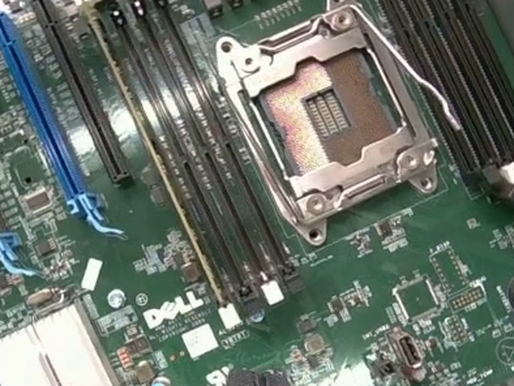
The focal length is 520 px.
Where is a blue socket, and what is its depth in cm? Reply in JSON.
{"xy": [39, 108], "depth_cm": 22.6}
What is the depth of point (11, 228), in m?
0.231
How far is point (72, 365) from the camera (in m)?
0.218
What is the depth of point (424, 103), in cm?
23.3
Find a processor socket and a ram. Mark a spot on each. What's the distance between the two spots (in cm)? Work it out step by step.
Processor socket: pixel (325, 108), depth: about 23.2 cm
Ram: pixel (158, 162), depth: about 22.1 cm
Gap across the image: about 7.8 cm
Depth gap = 23.2 - 22.1 = 1.1 cm
Distance = sqrt(gap across the image^2 + depth gap^2) = sqrt(7.8^2 + 1.1^2) = 7.9 cm
